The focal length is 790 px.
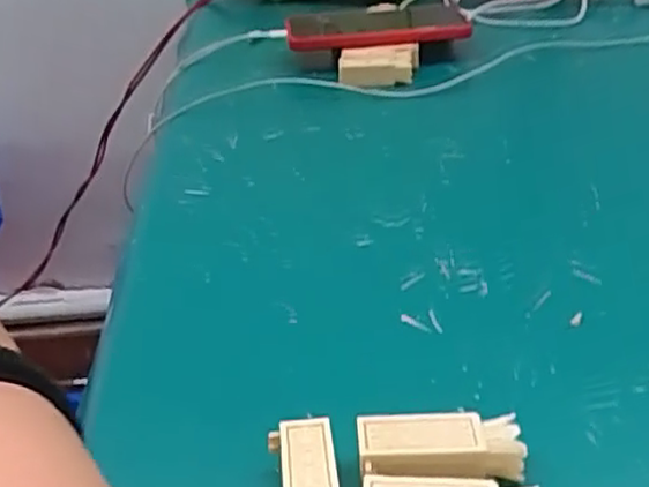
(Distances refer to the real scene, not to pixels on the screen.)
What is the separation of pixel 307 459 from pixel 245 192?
251 mm

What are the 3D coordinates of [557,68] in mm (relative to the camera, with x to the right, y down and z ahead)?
(204, -153, 700)

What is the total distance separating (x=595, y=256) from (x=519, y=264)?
4.0 cm

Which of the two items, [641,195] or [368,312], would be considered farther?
[641,195]

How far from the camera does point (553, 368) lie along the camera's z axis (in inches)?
14.14

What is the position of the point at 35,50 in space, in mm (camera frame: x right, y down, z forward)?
(-496, -332, 1342)

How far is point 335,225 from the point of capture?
1.551 ft

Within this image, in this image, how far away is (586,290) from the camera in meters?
0.407

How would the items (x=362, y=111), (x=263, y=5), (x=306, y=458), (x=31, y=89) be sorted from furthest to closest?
1. (x=31, y=89)
2. (x=263, y=5)
3. (x=362, y=111)
4. (x=306, y=458)

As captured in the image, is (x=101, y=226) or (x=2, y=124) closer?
(x=101, y=226)

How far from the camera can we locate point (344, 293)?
0.416m

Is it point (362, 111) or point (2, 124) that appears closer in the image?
point (362, 111)

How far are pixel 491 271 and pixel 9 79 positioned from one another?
4.057 ft

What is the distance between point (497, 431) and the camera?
0.302 m

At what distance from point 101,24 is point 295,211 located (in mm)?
852

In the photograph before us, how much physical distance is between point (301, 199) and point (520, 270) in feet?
0.478

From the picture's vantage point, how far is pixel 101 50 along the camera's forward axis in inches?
49.17

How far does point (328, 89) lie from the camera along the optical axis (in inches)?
25.56

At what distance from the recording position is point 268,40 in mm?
744

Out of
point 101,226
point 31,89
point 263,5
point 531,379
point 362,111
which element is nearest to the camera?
point 531,379

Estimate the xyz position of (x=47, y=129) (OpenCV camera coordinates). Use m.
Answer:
(-0.498, -0.205, 1.411)

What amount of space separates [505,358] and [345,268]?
10.7cm

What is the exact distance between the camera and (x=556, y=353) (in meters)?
0.368
